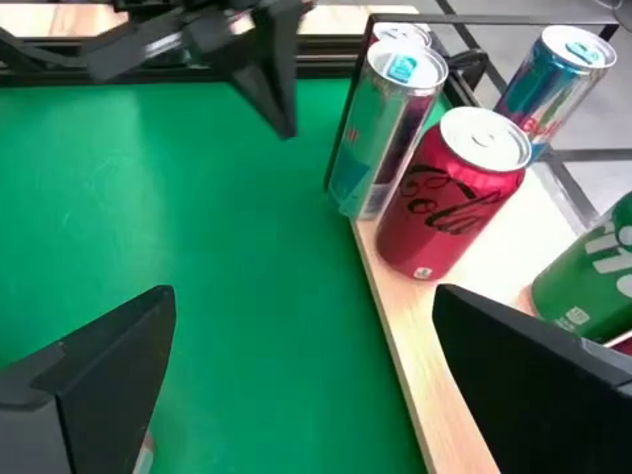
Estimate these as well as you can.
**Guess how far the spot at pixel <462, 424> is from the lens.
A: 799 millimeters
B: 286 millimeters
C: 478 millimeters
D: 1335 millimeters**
B

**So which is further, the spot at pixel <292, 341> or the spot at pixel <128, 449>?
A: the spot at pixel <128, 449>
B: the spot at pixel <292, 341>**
B

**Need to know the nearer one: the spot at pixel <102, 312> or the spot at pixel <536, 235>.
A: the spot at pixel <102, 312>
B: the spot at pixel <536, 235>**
A

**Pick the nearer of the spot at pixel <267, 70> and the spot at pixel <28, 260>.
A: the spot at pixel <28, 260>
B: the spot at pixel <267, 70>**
B

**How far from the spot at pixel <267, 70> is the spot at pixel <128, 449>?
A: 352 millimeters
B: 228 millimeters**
B

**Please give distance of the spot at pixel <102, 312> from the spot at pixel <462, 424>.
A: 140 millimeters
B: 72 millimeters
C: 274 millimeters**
C

